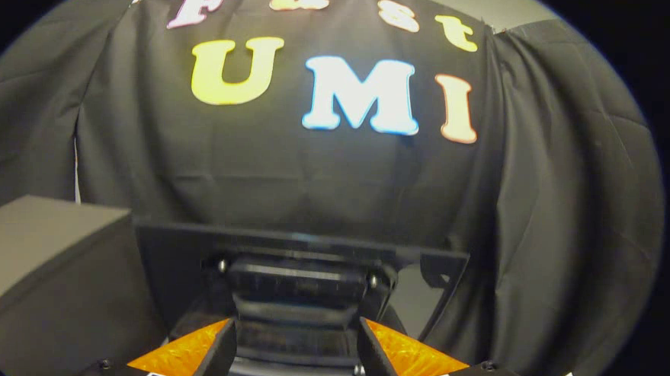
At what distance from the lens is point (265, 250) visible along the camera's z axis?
0.217 metres

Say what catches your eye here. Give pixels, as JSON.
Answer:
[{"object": "grey box-like block", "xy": [40, 278]}]

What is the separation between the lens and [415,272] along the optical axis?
9.26 inches

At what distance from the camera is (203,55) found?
689 mm

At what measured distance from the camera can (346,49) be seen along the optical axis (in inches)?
27.87

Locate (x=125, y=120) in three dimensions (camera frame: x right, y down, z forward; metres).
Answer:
(-0.749, -0.339, 0.652)

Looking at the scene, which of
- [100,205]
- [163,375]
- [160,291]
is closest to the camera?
[163,375]

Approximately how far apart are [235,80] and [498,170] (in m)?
0.937

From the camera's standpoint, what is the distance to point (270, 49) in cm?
70.6

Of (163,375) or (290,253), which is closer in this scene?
(163,375)

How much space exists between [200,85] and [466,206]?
1045mm

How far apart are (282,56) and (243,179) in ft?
1.622

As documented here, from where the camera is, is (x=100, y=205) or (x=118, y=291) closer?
(x=118, y=291)

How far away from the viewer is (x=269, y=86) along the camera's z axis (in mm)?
724

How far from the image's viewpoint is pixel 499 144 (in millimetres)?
744

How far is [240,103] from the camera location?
727mm

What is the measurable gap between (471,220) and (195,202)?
0.974m

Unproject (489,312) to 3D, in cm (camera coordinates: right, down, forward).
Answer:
(52.7, 42.6, 59.9)
